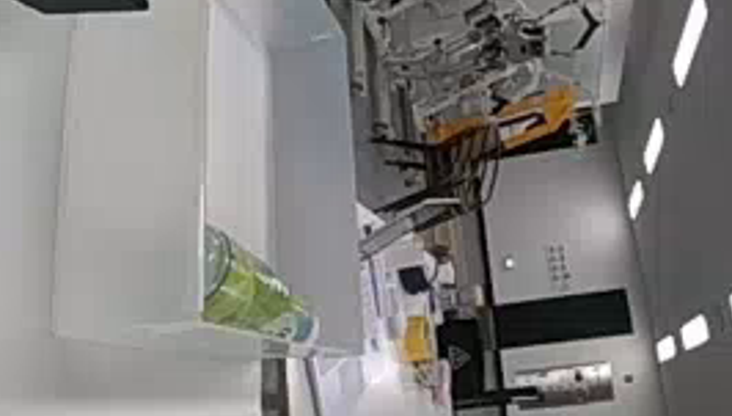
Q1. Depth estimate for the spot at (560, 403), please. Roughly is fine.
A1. 7.8 metres

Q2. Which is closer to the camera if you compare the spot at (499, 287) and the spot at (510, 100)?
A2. The spot at (510, 100)

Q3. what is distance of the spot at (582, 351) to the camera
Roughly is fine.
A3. 7.9 metres

